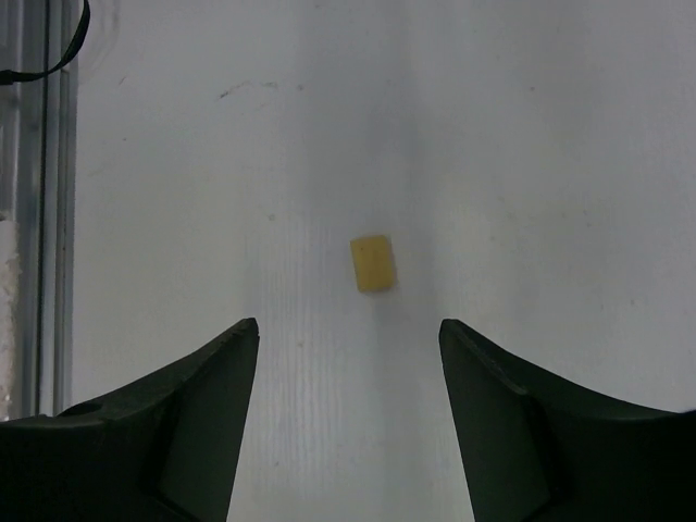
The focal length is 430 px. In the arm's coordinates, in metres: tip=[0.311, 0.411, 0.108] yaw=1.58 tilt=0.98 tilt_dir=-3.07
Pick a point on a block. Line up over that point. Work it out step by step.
Block: pixel (373, 263)
Spot straight below the gripper: (369, 326)
Gap right in the image ≈ 0.003 m
Gap up in the image ≈ 0.038 m
Image right, in the arm's axes = (cos(yaw), sin(yaw)) = (cos(1.58), sin(1.58)) = (-0.009, 1.000)
Image up, in the arm's axes = (-sin(yaw), cos(yaw)) = (-1.000, -0.009)
Move = gap right * image right + gap up * image up = 0.003 * (-0.009, 1.000) + 0.038 * (-1.000, -0.009) = (-0.038, 0.003) m
New position = tip + move = (0.311, 0.411) + (-0.038, 0.003) = (0.273, 0.414) m
Length of the move = sqrt((-0.038)^2 + 0.003^2) = 0.038 m
Lined up to begin with (within 0.02 m)? 0.038 >= 0.02, so no
